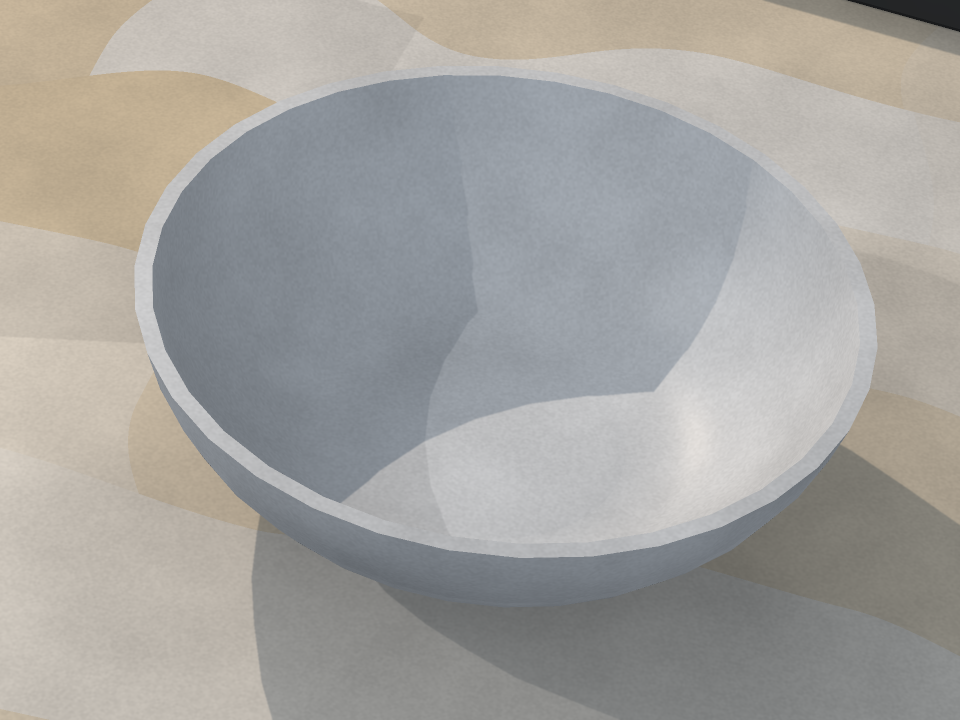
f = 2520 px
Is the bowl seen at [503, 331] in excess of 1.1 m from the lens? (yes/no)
No.
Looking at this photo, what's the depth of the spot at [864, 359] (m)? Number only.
0.427
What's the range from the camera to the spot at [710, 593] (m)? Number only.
0.440
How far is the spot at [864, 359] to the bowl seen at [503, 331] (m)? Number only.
0.080
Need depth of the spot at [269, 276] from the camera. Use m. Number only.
0.466
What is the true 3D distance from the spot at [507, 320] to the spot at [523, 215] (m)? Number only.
0.021
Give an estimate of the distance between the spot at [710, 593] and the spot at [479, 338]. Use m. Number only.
0.071
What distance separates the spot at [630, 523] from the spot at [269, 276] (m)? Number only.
0.082
